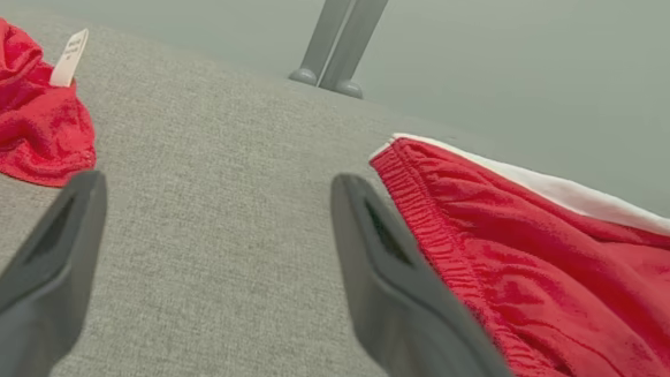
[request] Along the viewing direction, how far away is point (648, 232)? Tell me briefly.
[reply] Point (648, 232) sits 34.8 cm from the camera.
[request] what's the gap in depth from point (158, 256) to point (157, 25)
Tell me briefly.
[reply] The additional distance from the camera to point (157, 25), beyond point (158, 256), is 48.2 cm.
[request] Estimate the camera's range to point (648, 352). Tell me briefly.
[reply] Relative to the camera, point (648, 352) sits at a depth of 27.4 cm.
